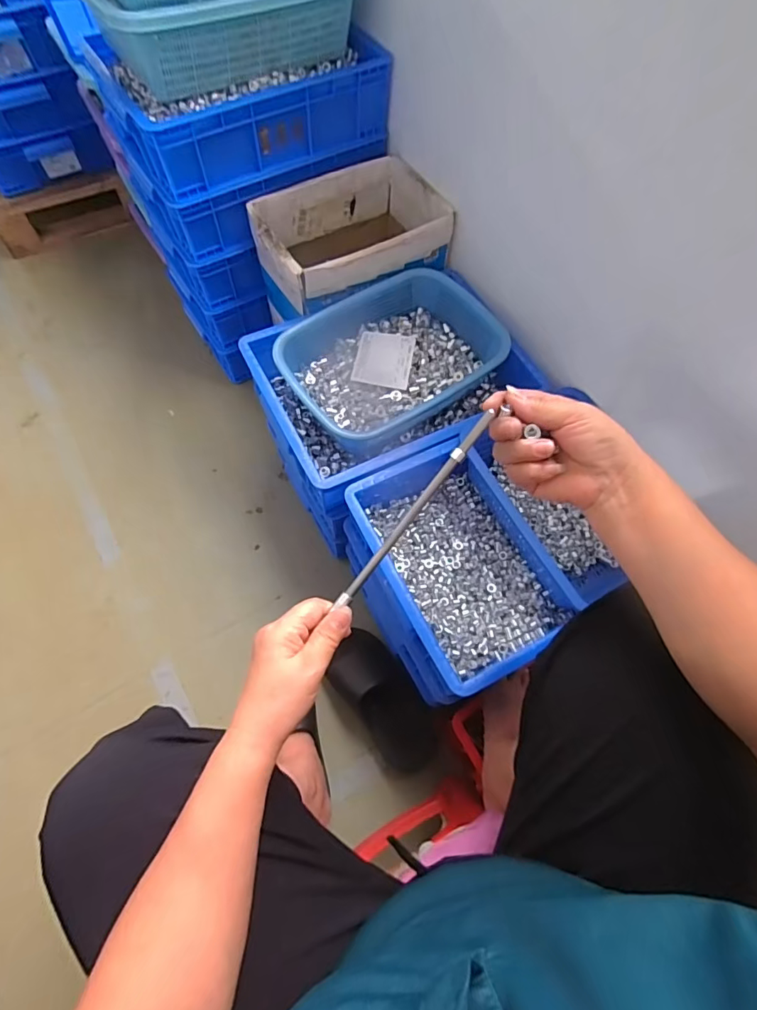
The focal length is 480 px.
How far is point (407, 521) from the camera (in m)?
0.385
